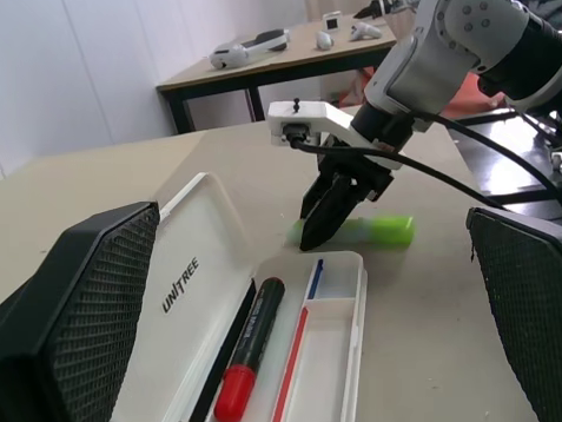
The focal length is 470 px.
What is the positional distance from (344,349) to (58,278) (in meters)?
0.235

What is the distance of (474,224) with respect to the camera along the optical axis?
0.336 feet

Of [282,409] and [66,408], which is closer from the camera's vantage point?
[66,408]

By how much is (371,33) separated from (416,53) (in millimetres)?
922

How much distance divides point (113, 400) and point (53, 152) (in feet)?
3.081

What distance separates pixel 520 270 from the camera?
8.1 centimetres

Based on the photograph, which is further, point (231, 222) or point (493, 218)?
point (231, 222)

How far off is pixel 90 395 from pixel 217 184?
0.872ft

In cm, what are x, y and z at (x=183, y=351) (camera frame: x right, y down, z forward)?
(-5.9, 8.5, 28.5)

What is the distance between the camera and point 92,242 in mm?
73

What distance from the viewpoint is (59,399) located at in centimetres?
6.3

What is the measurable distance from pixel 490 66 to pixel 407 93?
0.198 ft

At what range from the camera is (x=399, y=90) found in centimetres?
33.6

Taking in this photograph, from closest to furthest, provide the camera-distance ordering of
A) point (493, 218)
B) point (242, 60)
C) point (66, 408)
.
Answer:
point (66, 408) → point (493, 218) → point (242, 60)

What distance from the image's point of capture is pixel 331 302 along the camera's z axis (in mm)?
317

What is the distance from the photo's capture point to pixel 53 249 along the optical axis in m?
0.074

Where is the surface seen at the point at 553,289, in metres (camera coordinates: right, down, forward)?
(0.042, 0.012, 0.071)

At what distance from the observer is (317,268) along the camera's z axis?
354mm

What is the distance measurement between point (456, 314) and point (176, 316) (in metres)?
0.171

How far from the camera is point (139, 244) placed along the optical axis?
89 mm

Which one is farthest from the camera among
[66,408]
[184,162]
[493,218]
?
[184,162]

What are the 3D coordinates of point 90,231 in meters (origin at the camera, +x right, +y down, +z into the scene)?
(-0.031, 0.003, 0.076)

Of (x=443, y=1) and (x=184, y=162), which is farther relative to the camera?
(x=184, y=162)
